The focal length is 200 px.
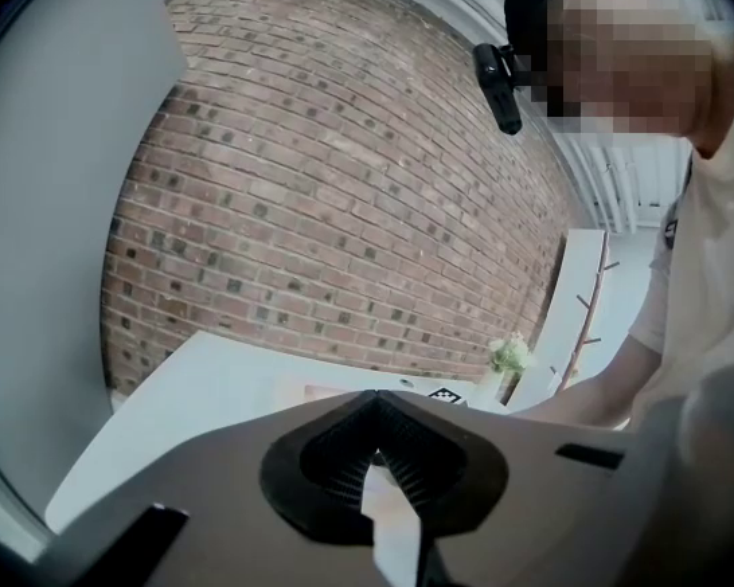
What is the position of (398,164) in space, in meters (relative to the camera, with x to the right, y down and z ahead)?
(0.107, -0.455, 0.634)

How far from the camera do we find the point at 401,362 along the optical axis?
2.666 ft

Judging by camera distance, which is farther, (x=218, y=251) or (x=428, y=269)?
(x=428, y=269)

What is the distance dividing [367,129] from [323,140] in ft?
0.526

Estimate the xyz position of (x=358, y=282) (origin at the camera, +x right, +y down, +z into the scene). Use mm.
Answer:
(-30, -36, 679)

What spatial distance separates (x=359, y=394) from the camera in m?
0.105

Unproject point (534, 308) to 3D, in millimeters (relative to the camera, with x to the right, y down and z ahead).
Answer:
(1132, 104, 1123)

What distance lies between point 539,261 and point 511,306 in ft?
1.322

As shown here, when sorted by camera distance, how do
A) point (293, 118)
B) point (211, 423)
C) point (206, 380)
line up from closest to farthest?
point (211, 423), point (206, 380), point (293, 118)

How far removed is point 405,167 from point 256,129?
506 millimetres

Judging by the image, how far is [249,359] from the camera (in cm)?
52.5

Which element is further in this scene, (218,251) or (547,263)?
(547,263)

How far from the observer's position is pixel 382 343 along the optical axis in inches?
29.97

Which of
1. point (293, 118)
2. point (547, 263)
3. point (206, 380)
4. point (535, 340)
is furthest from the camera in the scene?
point (535, 340)

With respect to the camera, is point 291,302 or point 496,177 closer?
point 291,302

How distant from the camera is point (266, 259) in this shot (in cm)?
57.0

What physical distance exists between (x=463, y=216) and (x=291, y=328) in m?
0.798

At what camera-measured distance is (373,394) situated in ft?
0.344

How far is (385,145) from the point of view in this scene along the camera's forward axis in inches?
23.75

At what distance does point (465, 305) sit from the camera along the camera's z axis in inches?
34.44

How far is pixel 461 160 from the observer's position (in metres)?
0.714

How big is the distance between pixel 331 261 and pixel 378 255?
0.530ft

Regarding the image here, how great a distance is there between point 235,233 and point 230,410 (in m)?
0.463
